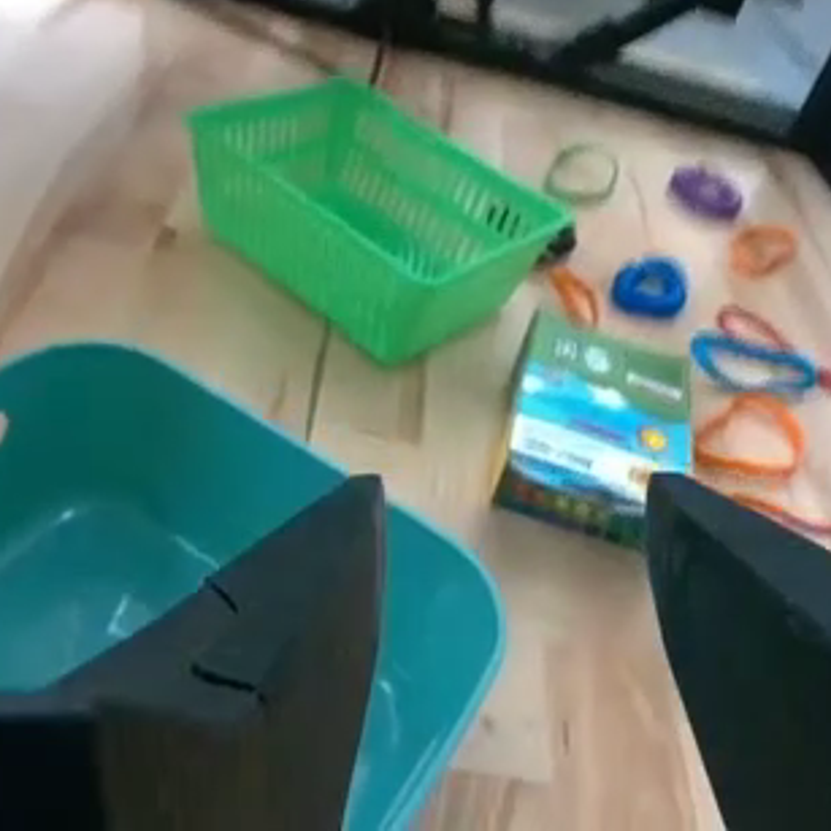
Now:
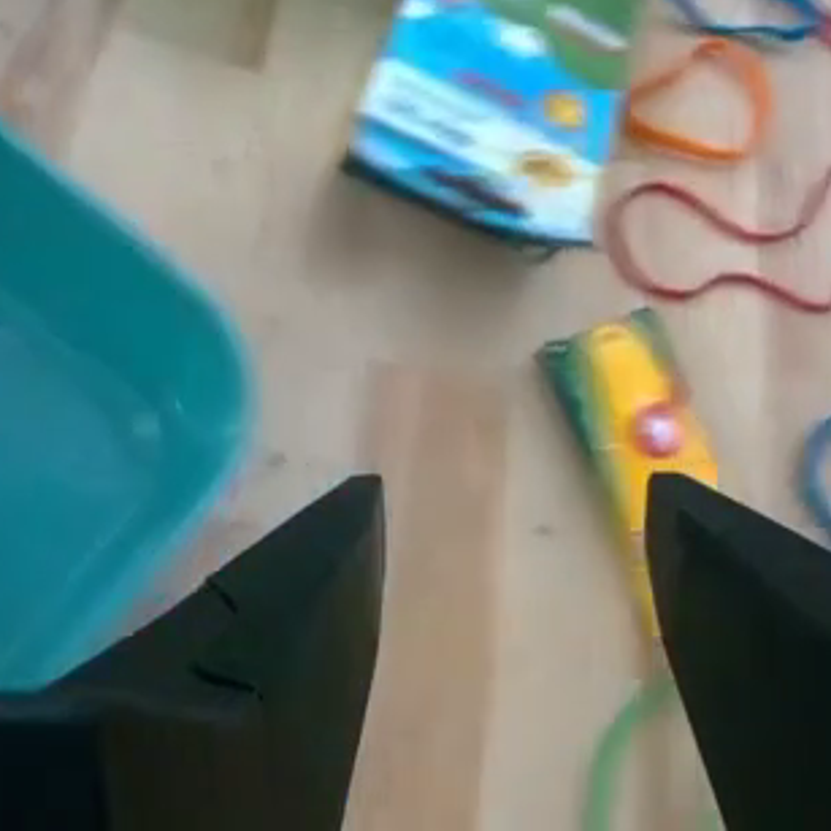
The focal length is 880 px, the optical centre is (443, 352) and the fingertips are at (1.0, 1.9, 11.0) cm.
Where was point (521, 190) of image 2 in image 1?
[637, 493]
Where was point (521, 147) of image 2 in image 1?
[628, 465]
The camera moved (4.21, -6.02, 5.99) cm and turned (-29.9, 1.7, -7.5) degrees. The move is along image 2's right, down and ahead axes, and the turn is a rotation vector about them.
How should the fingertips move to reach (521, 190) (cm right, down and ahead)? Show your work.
In image 1: (637, 493)
Lens distortion: small
Without the rotation = (637, 493) rotated by (29.9, -1.7, 7.5) degrees = (629, 44)
Disparity in y = 44 − 190 = -146 px
Pixels from centre = 44 − 352 = -308 px
Depth = (focal length × move down − pixels from centre × move ahead) ÷ disparity = (880 × (-6.02) − (-308) × 5.99) ÷ (-146) = (-5297.6 − (-1844.92)) ÷ (-146) = -3452.68 ÷ (-146) = 23.6 cm
Right of the camera = (x − centre x) × depth ÷ focal length = (521 − 443) × 23.6 ÷ 880 = 2.1 cm
Down from the camera = (y − centre y) × depth ÷ focal length = (190 − 352) × 23.6 ÷ 880 = -4.3 cm
Offset = (right, down, depth) − fingertips = (2.1, -4.3, 23.6) − (1.0, 1.9, 11.0) = (1.1, -6.2, 12.6) cm
Between the fingers? no
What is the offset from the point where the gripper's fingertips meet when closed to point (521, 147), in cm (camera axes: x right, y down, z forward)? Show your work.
In image 1: (628, 465)
Lens distortion: small
Without the rotation = (628, 465) rotated by (29.9, -1.7, 7.5) degrees = (626, 12)
Disparity in y = 12 − 147 = -135 px
Pixels from centre = 12 − 352 = -340 px
Depth = (focal length × move down − pixels from centre × move ahead) ÷ disparity = (880 × (-6.02) − (-340) × 5.99) ÷ (-135) = (-5297.6 − (-2036.6)) ÷ (-135) = -3261 ÷ (-135) = 24.2 cm
Right of the camera = (x − centre x) × depth ÷ focal length = (521 − 443) × 24.2 ÷ 880 = 2.1 cm
Down from the camera = (y − centre y) × depth ÷ focal length = (147 − 352) × 24.2 ÷ 880 = -5.6 cm
Offset = (right, down, depth) − fingertips = (2.1, -5.6, 24.2) − (1.0, 1.9, 11.0) = (1.1, -7.5, 13.2) cm
Between the fingers? no
